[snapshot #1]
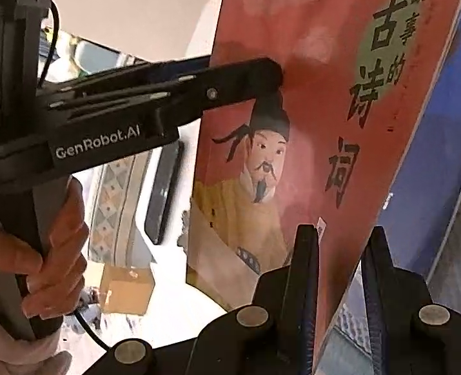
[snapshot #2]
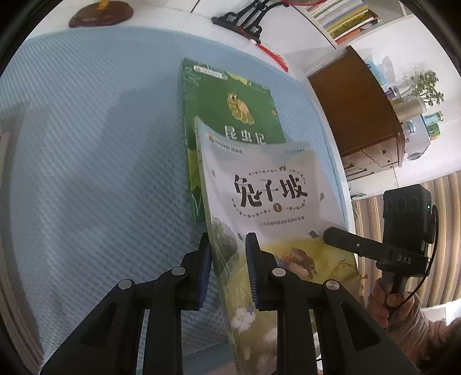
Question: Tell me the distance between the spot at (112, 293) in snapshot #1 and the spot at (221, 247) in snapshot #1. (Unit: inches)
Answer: Approx. 92 in

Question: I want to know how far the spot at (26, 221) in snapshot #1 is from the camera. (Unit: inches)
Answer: Approx. 6 in

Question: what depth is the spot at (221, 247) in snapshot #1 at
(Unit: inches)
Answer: Approx. 9 in

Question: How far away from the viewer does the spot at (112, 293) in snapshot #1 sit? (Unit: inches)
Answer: Approx. 93 in

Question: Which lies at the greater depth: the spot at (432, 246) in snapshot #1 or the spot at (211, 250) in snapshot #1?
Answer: The spot at (211, 250) in snapshot #1

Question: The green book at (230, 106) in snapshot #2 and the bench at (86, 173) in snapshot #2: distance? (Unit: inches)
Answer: Approx. 8 in

